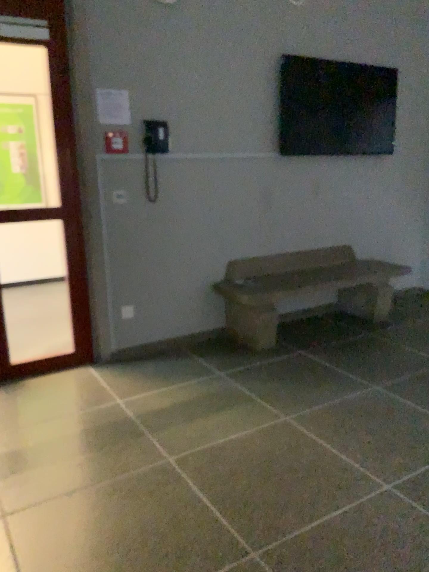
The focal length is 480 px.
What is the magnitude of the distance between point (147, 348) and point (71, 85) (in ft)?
6.08

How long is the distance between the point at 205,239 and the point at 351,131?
161 cm

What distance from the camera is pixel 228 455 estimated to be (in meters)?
2.26

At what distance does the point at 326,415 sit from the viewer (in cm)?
260

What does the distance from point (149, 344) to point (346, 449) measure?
174cm

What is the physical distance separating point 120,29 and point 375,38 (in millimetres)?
2320

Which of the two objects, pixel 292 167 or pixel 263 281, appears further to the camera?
pixel 292 167

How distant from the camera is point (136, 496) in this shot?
199 centimetres

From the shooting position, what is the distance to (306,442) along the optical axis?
2352mm

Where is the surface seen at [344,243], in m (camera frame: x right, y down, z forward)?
(1.20, -0.33, 4.41)

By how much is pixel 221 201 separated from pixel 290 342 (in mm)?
1205

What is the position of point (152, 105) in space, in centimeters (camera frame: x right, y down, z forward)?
(-42, -119, 327)

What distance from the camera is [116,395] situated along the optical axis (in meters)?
2.89

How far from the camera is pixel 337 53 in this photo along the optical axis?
397cm

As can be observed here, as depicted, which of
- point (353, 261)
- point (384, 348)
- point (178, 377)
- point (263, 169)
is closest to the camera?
point (178, 377)

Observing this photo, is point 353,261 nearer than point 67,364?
No

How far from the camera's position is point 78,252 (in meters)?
3.25

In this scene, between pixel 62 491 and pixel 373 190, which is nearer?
pixel 62 491

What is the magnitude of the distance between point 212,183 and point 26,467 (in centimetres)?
229

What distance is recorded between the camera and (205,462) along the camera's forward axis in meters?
2.21

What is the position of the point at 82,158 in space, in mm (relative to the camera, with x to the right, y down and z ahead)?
(-855, -790, 3146)

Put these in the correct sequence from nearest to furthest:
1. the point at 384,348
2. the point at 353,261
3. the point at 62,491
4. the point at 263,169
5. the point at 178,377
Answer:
the point at 62,491
the point at 178,377
the point at 384,348
the point at 263,169
the point at 353,261

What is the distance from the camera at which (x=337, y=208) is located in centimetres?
429
